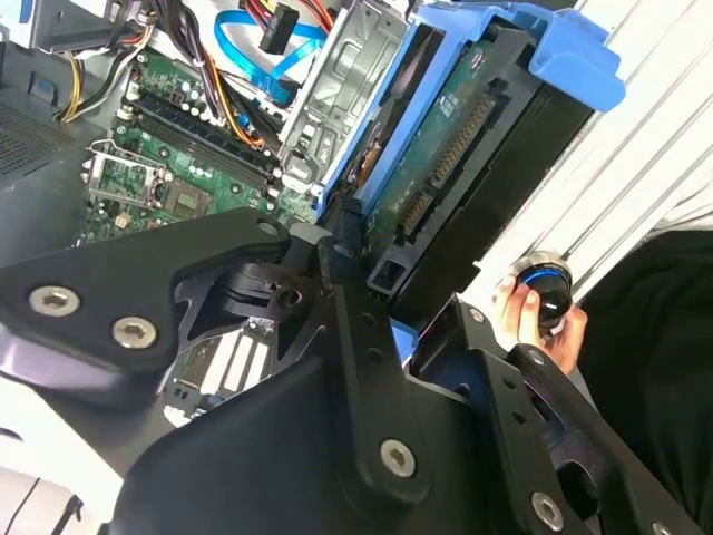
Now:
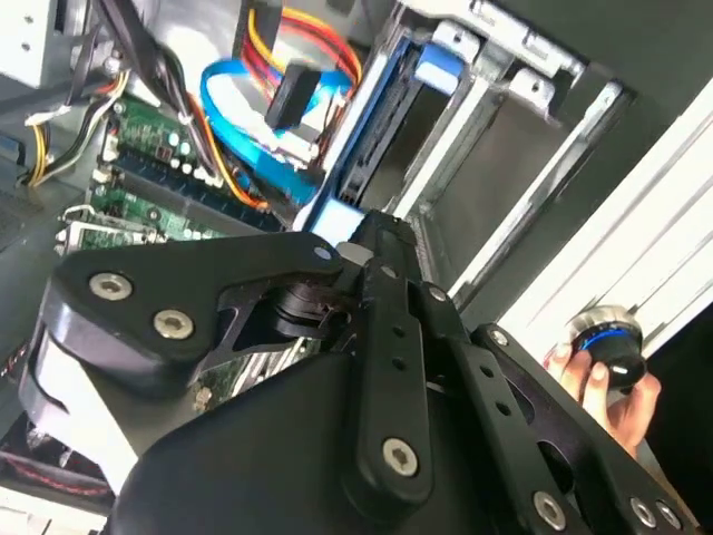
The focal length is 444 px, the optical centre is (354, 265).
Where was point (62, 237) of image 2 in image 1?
[88, 166]
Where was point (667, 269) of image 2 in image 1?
[592, 220]
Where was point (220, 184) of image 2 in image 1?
[222, 124]
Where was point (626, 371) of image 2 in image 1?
[556, 307]
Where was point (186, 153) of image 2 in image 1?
[195, 99]
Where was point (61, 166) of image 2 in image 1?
[90, 106]
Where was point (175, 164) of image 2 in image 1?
[185, 108]
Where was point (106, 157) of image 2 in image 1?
[129, 97]
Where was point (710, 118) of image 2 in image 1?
hidden
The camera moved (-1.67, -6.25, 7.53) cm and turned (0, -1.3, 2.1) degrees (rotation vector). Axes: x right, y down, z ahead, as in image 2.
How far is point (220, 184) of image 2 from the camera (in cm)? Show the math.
In image 1: (222, 124)
Lens distortion: small
Without the rotation = (222, 124) rotated by (0, 1.3, -2.1) degrees = (228, 130)
Disparity in y = 130 - 184 = -54 px
Pixels from centre = 130 - 265 = -135 px
Depth = (focal length * move down - pixels from centre * move ahead) / disparity = (444 * (-6.25) - (-135) * 7.53) / (-54) = (-2775 - (-1016.55)) / (-54) = -1758.45 / (-54) = 32.6 cm
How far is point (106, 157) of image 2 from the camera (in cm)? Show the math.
In image 1: (129, 97)
Lens distortion: small
Without the rotation = (129, 97) rotated by (0, 1.3, -2.1) degrees = (136, 107)
Disparity in y = 107 - 157 = -50 px
Pixels from centre = 107 - 265 = -158 px
Depth = (focal length * move down - pixels from centre * move ahead) / disparity = (444 * (-6.25) - (-158) * 7.53) / (-50) = (-2775 - (-1189.74)) / (-50) = -1585.26 / (-50) = 31.7 cm
